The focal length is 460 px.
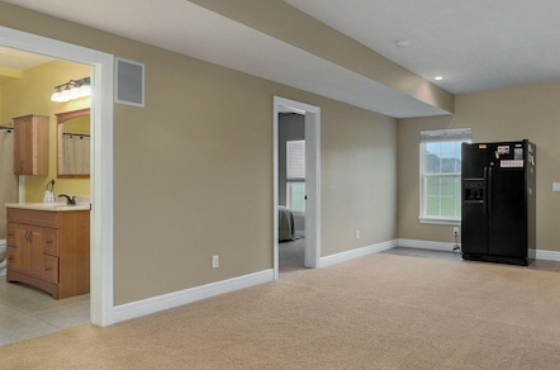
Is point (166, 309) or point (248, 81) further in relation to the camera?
point (248, 81)

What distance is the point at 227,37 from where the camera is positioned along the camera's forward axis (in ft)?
12.2

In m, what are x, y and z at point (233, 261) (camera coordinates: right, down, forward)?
(-0.47, 0.79, 4.85)

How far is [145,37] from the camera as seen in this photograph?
3814mm

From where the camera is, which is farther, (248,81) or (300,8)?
(248,81)

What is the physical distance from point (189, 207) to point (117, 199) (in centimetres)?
73

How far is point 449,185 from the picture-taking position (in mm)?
7472

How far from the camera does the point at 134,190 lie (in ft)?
12.9

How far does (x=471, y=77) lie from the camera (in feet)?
20.0

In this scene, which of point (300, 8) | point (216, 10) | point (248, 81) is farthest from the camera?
point (248, 81)

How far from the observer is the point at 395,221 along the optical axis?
7.93m

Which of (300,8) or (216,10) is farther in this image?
(300,8)

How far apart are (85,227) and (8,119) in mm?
2857

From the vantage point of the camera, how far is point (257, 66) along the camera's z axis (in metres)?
4.62

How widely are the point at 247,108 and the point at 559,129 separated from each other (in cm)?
448

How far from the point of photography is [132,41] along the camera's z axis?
12.8 feet

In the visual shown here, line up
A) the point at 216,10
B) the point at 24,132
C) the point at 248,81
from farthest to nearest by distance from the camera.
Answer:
1. the point at 24,132
2. the point at 248,81
3. the point at 216,10

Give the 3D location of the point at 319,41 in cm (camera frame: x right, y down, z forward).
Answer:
(37, -130, 420)

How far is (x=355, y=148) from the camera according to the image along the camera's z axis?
682 cm

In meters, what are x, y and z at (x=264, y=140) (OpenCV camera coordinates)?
(-0.17, -0.50, 5.23)

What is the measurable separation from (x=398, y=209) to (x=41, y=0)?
625 cm

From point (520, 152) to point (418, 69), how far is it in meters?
1.83

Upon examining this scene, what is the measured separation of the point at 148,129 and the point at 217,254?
1397 millimetres
